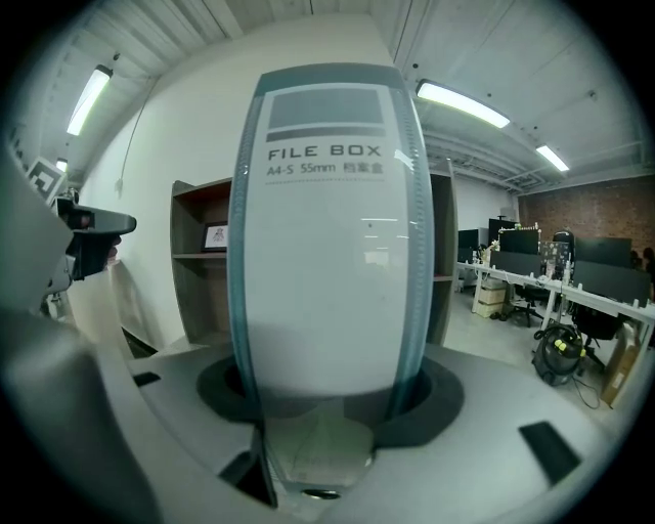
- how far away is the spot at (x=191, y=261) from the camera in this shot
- 46.9 cm
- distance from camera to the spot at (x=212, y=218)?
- 49.8 cm
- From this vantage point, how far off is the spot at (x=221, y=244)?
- 47.5 cm
